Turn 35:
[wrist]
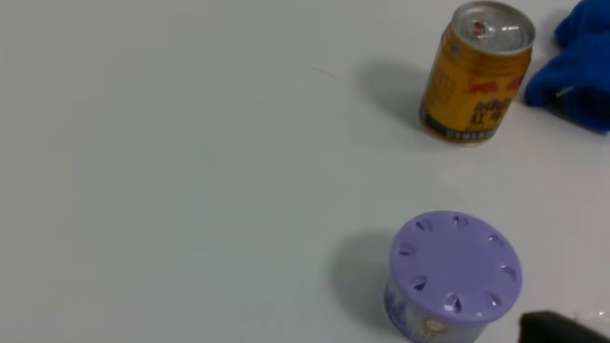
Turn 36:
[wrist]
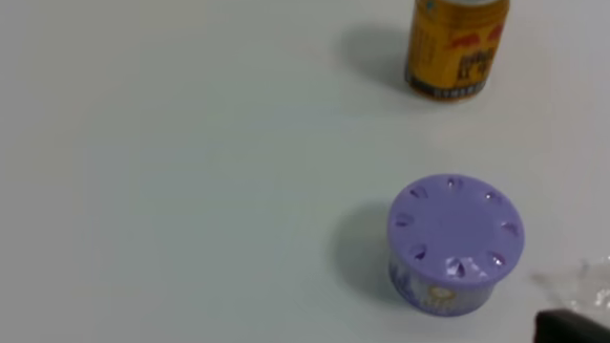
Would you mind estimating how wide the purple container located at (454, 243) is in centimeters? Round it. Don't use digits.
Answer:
eight centimetres
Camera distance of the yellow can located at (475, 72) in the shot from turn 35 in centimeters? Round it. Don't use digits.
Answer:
forty-seven centimetres
